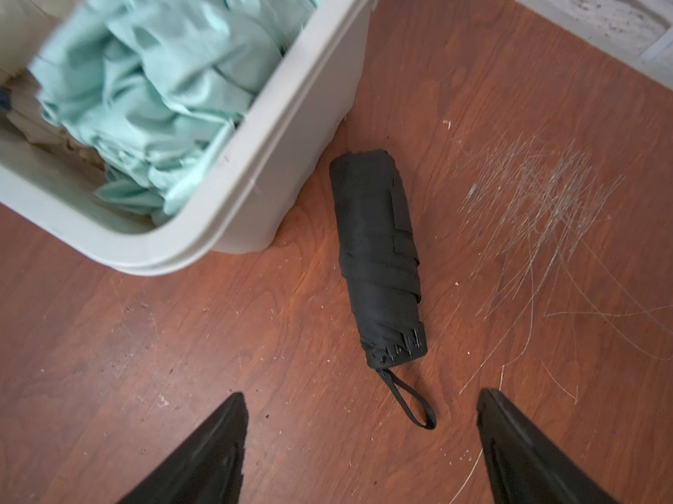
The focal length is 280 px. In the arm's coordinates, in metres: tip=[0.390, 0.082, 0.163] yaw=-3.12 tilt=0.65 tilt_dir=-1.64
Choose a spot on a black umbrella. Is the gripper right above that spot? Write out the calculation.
Black umbrella: pixel (378, 258)
Going straight down, the gripper lands at: (356, 345)
Error right in the image ~ 0.013 m
Error up in the image ~ 0.063 m
Image right, in the arm's axes = (cos(yaw), sin(yaw)) = (cos(-3.12), sin(-3.12)) = (-1.000, -0.022)
Image up, in the arm's axes = (-sin(yaw), cos(yaw)) = (0.022, -1.000)
Move = error right * image right + error up * image up = 0.013 * (-1.000, -0.022) + 0.063 * (0.022, -1.000) = (-0.012, -0.063) m
Target = tip + move = (0.390, 0.082) + (-0.012, -0.063) = (0.378, 0.019) m
Distance to move = sqrt((-0.012)**2 + (-0.063)**2) = 0.064 m
Lined up (within 0.02 m)? 0.064 >= 0.02, so no
